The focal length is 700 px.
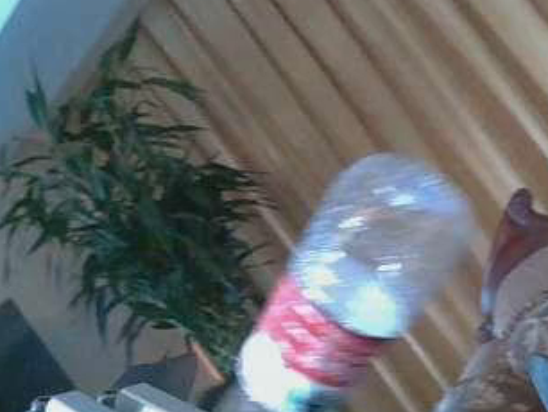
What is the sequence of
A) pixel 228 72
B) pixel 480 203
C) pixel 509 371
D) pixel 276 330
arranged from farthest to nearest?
pixel 228 72 > pixel 480 203 > pixel 509 371 > pixel 276 330

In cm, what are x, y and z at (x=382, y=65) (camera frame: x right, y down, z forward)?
(39.3, -50.7, 249.9)

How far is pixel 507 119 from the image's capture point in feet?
7.62

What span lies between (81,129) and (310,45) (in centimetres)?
88.2

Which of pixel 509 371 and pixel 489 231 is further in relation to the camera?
pixel 489 231

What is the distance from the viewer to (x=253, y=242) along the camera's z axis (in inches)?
117.02

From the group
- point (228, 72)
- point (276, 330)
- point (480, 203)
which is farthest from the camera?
point (228, 72)

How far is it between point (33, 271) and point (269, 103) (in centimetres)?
120.6

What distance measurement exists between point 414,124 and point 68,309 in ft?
5.27

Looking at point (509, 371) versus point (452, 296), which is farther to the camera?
point (452, 296)

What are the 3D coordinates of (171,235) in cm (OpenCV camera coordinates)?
(-31.9, 9.2, 224.3)

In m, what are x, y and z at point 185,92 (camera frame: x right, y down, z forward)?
(-0.304, -0.398, 2.481)

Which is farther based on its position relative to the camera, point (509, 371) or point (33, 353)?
point (33, 353)

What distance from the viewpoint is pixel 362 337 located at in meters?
0.39

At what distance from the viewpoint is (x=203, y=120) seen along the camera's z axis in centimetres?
295.6

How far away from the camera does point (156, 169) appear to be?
7.719 feet

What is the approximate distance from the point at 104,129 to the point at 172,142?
0.32 meters

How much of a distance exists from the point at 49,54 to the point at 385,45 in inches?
49.07

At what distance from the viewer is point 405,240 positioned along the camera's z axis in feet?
1.29

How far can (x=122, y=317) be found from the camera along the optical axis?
3.08m

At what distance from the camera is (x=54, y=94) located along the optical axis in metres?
3.00

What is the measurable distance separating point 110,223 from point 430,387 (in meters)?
1.40

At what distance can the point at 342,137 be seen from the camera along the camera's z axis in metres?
2.66
